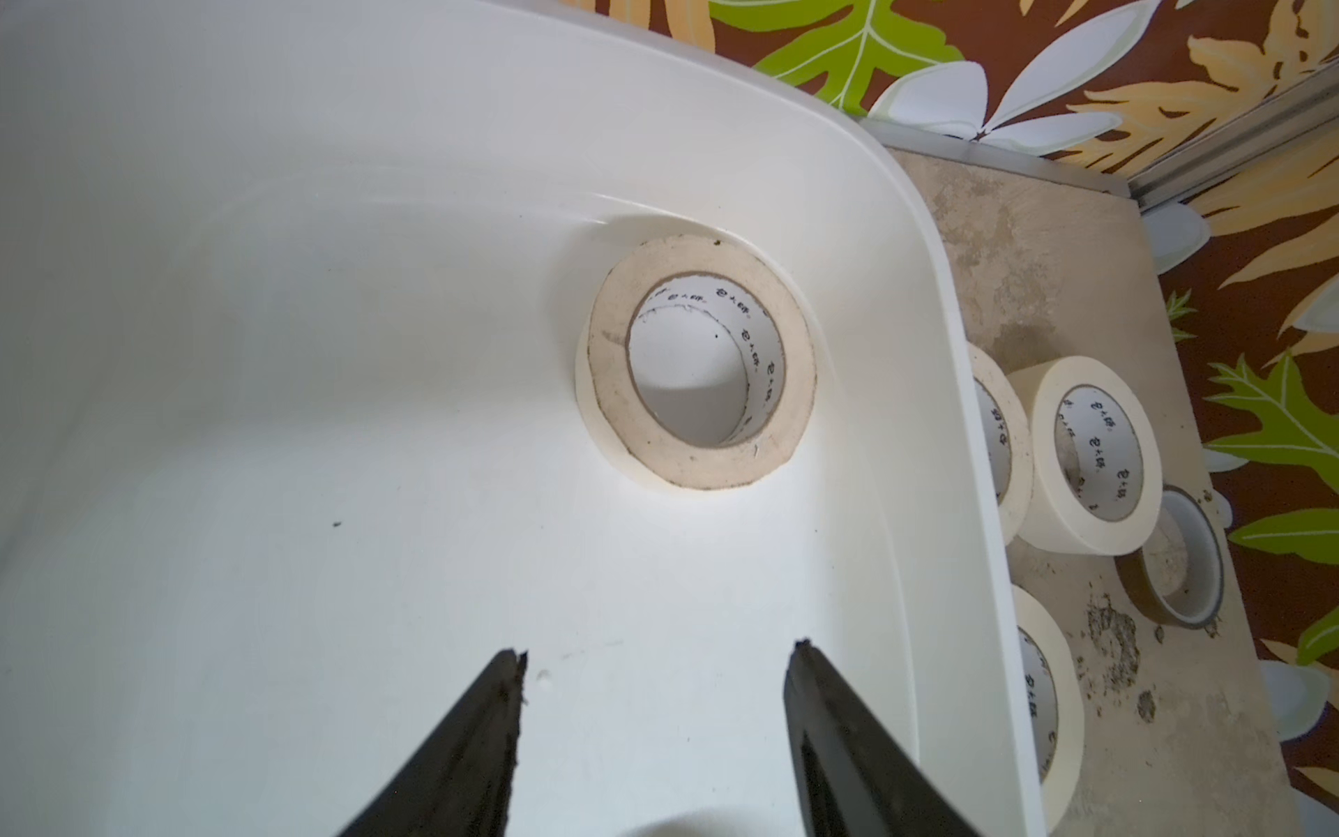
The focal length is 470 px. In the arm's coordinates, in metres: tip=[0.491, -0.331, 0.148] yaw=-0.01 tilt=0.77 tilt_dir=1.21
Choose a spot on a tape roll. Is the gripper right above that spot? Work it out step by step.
Tape roll: at (1109, 507)
Going straight down, the gripper lands at: (576, 599)
Error right in the image ≈ 0.339 m
Error up in the image ≈ 0.041 m
Image right, in the arm's axes = (cos(yaw), sin(yaw)) = (cos(-0.01), sin(-0.01)) = (1.000, -0.010)
Image up, in the arm's axes = (-sin(yaw), cos(yaw)) = (0.010, 1.000)
Move = error right × image right + error up × image up = 0.339 × (1.000, -0.010) + 0.041 × (0.010, 1.000) = (0.339, 0.038) m
New position = tip + move = (0.491, -0.331) + (0.339, 0.038) = (0.830, -0.293) m
Length of the move = √(0.339² + 0.038²) = 0.341 m
Lined up (within 0.02 m)? 0.341 ≥ 0.02, so no
